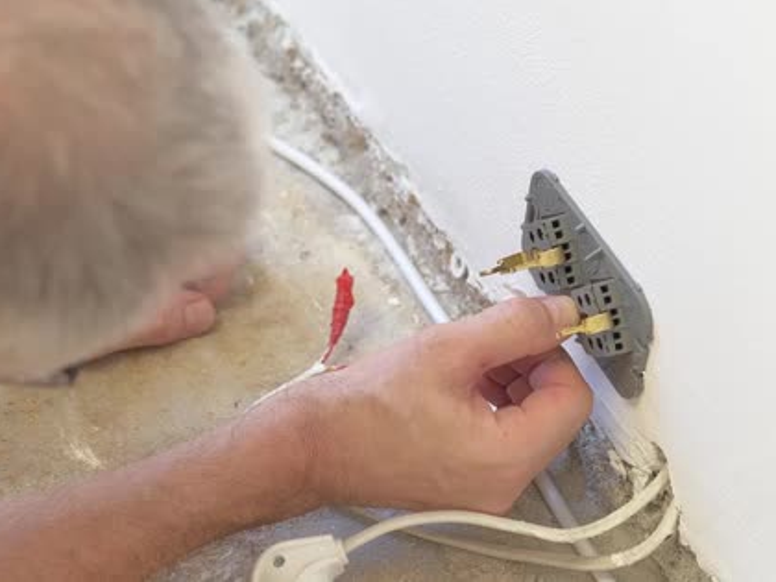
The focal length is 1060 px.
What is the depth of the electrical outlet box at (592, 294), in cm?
76.2
